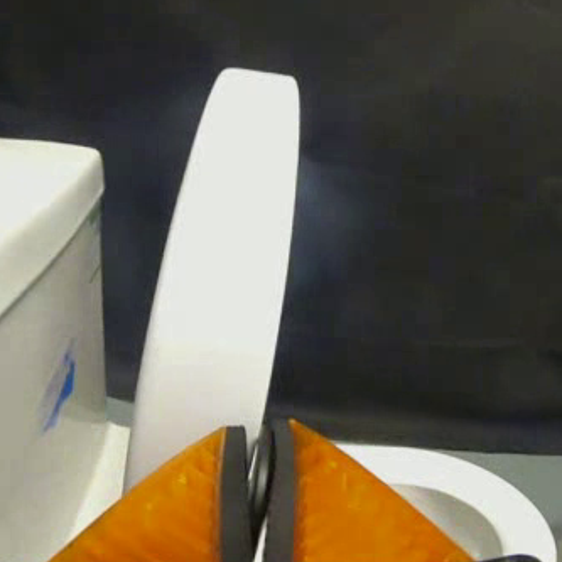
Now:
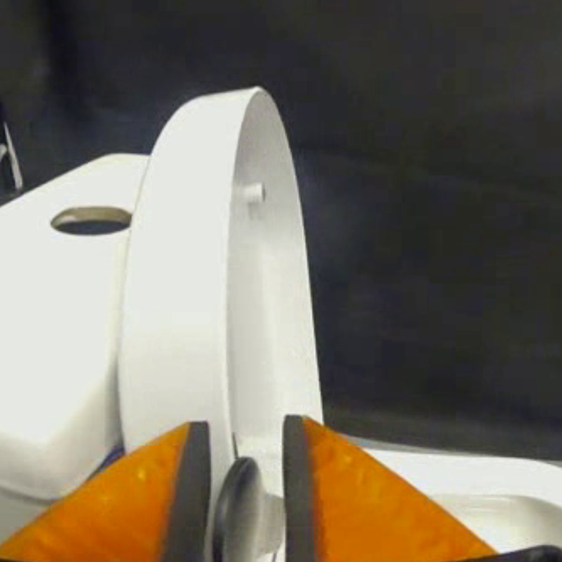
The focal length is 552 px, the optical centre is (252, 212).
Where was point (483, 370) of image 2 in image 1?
[382, 361]
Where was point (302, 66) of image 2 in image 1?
[191, 56]
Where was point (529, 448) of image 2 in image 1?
[431, 438]
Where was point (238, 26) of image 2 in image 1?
[131, 18]
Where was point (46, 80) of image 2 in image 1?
out of view
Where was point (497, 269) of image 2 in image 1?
[389, 258]
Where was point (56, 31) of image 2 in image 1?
out of view
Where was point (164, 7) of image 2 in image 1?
out of view
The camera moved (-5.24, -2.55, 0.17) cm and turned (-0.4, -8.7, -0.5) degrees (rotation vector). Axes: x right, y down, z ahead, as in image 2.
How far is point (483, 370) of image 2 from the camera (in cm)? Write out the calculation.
In image 1: (382, 361)
Lens distortion: too large to triangulate
Depth ≈ 103.6 cm
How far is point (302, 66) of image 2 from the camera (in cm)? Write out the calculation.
In image 1: (191, 56)
Lens distortion: too large to triangulate
Depth ≈ 88.6 cm
